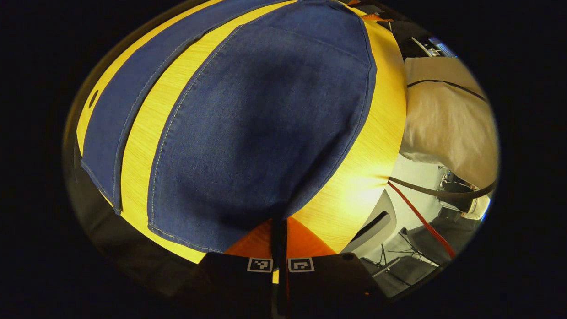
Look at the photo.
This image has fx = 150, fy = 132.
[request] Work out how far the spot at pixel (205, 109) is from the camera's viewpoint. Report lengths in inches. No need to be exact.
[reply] Around 4 in
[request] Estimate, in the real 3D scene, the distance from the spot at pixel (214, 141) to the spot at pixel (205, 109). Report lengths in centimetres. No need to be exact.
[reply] Around 3 cm
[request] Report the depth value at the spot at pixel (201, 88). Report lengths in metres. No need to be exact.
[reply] Around 0.10 m
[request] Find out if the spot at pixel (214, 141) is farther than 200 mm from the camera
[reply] No
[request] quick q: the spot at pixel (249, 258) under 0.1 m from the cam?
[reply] Yes
